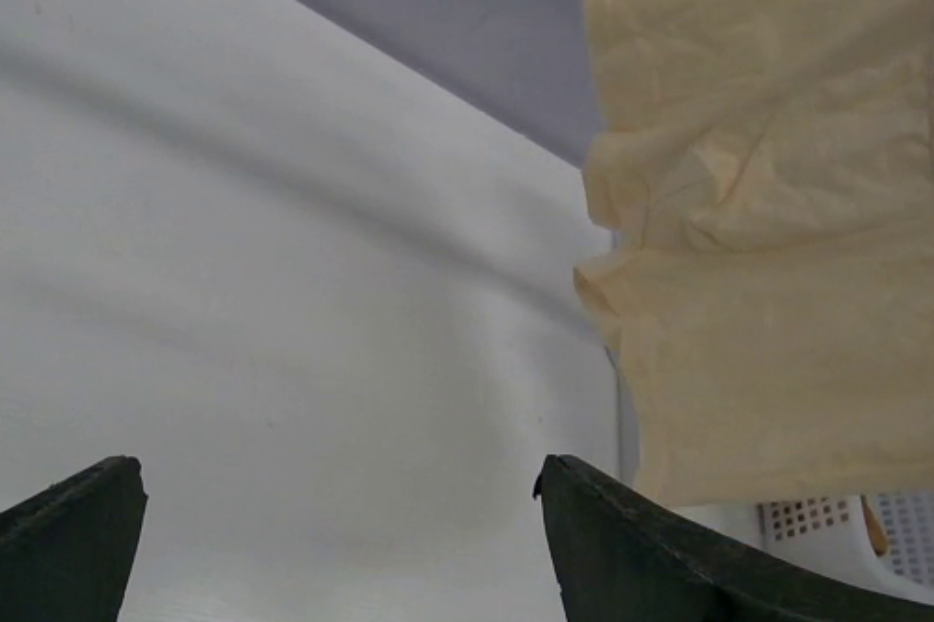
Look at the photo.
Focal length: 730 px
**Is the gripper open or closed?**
It is open.

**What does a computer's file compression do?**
It makes files take up less storage space by encoding their data more efficiently.

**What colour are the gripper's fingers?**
The gripper's fingers are very dark, close to black.

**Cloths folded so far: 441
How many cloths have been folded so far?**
441 cloths

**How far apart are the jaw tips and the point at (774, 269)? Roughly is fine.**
Approx. 329 millimeters

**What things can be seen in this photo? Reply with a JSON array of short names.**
["beige cloth", "white surface", "white basket with holes", "dark gripper fingers"]

